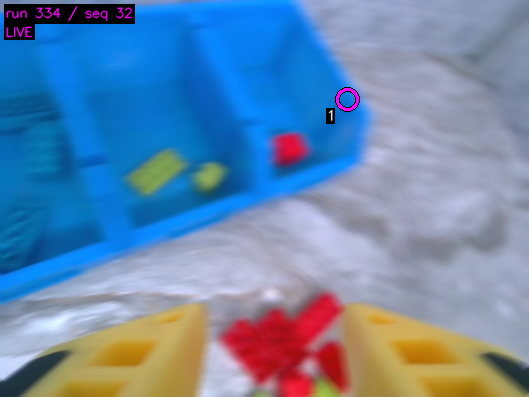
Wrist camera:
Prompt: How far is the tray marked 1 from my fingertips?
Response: roughly 36.2 cm

